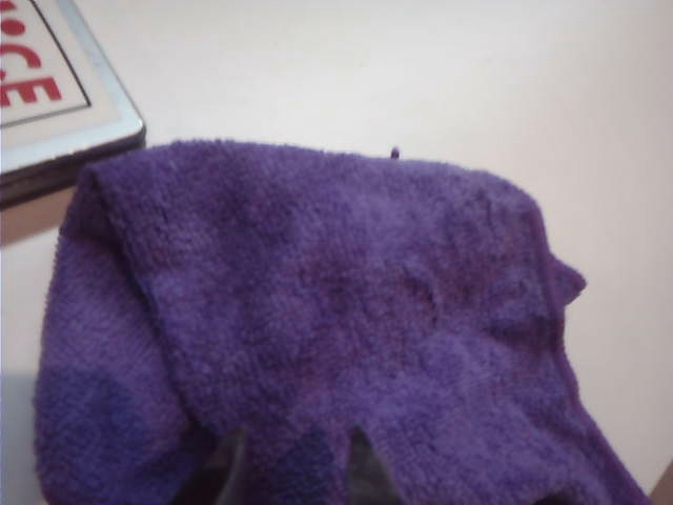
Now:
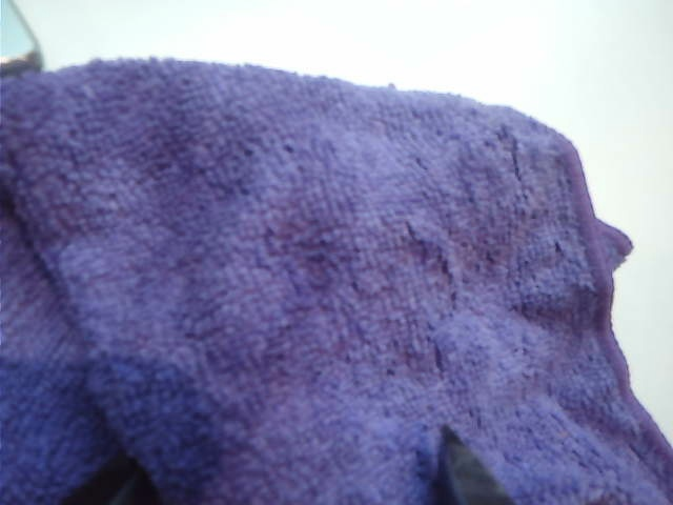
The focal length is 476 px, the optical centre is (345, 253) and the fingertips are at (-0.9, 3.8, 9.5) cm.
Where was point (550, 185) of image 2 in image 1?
[516, 236]
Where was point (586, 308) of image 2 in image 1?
[542, 333]
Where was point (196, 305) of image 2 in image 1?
[249, 321]
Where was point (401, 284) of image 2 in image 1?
[398, 310]
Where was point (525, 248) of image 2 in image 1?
[495, 284]
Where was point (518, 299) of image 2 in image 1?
[488, 322]
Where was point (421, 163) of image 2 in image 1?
[415, 219]
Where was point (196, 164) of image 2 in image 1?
[249, 219]
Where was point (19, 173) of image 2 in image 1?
[128, 226]
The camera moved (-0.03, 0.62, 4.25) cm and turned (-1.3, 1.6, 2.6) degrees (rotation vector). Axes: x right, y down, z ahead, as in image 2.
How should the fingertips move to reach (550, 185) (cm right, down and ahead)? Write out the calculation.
Same point in image 1: (516, 236)
Lens distortion: small
Without the rotation = (516, 236) rotated by (1.3, -1.6, -2.6) degrees = (500, 218)
Disparity in x = 500 - 550 = -50 px
Pixels from centre = 500 - 345 = 155 px
Depth = (focal length * move right - pixels from centre * move ahead) / disparity = (476 * (-0.03) - 155 * 4.25) / (-50) = (-14.28 - 658.75) / (-50) = -673.03 / (-50) = 13.5 cm
Right of the camera = (x - centre x) * depth / focal length = (550 - 345) * 13.5 / 476 = 5.8 cm
Down from the camera = (y - centre y) * depth / focal length = (185 - 253) * 13.5 / 476 = -1.9 cm
From the fingertips = (right, down, depth) - fingertips = (5.8, -1.9, 13.5) - (-0.9, 3.8, 9.5) = (6.7, -5.7, 4.0) cm
If I closed now, would that point be between the fingertips? no
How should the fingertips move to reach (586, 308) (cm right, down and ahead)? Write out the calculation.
Same point in image 1: (542, 333)
Lens distortion: small
Without the rotation = (542, 333) rotated by (1.3, -1.6, -2.6) degrees = (529, 313)
Disparity in x = 529 - 586 = -57 px
Pixels from centre = 529 - 345 = 184 px
Depth = (focal length * move right - pixels from centre * move ahead) / disparity = (476 * (-0.03) - 184 * 4.25) / (-57) = (-14.28 - 782) / (-57) = -796.28 / (-57) = 14.0 cm
Right of the camera = (x - centre x) * depth / focal length = (586 - 345) * 14.0 / 476 = 7.1 cm
Down from the camera = (y - centre y) * depth / focal length = (308 - 253) * 14.0 / 476 = 1.6 cm
From the fingertips = (right, down, depth) - fingertips = (7.1, 1.6, 14.0) - (-0.9, 3.8, 9.5) = (8.0, -2.2, 4.5) cm
If I closed now, would that point be between the fingertips? no
